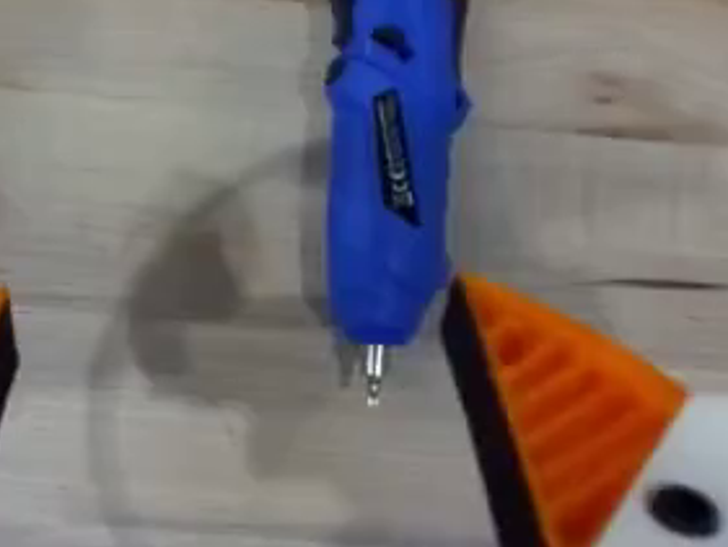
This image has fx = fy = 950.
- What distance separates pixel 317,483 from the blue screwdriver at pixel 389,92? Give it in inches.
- around 6.6 inches
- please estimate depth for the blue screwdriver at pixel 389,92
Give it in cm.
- around 36.0 centimetres
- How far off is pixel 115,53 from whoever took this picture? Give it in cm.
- around 38.8 centimetres
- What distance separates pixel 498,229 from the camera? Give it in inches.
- around 16.2 inches
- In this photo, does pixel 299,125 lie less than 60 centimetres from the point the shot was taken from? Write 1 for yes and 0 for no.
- 1
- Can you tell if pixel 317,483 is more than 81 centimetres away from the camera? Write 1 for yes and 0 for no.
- 0
